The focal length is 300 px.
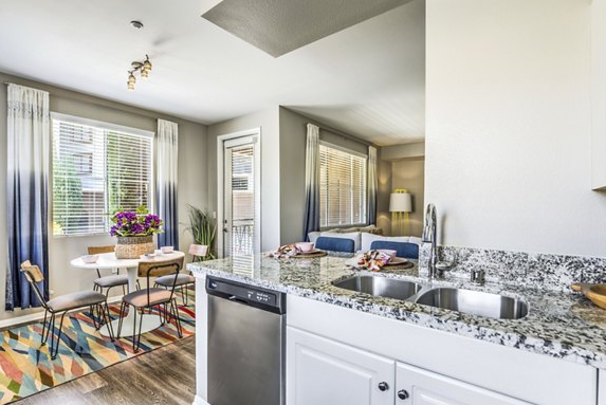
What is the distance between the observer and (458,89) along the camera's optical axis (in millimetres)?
1554

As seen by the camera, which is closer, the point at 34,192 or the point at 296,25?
the point at 296,25

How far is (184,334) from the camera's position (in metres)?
2.97

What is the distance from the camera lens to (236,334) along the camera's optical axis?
5.22 ft

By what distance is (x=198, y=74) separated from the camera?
3185mm

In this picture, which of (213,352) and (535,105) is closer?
(535,105)

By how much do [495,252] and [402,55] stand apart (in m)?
2.08

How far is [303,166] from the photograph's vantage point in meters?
4.72

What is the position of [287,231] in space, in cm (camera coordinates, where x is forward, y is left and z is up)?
(438, 23, -42)

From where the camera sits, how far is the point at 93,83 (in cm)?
339

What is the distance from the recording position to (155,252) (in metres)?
3.38

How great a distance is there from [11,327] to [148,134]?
2709 mm

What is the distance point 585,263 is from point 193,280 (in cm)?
341

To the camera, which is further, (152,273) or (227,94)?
(227,94)

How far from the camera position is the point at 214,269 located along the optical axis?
1700mm

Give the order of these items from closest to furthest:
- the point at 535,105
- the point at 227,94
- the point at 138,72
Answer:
the point at 535,105
the point at 138,72
the point at 227,94

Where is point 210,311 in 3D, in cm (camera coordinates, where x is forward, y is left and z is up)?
(173, 53, -63)

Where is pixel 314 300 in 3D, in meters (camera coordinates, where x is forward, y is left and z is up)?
(1.29, -0.05, -0.42)

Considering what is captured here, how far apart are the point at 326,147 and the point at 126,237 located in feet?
11.6

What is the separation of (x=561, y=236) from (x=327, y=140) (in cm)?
435

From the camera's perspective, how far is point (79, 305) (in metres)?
2.64

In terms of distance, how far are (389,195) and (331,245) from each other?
5.20m

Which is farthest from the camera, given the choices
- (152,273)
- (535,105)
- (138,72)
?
(138,72)
